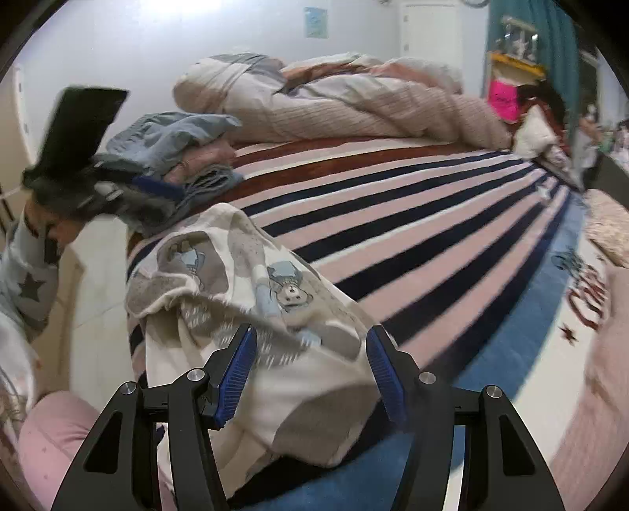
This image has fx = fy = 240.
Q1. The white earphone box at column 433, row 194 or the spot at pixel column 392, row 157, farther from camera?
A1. I can't spot any white earphone box.

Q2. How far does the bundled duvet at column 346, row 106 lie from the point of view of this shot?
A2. roughly 56.3 cm

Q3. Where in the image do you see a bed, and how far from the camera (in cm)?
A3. column 413, row 236, 32.8 cm

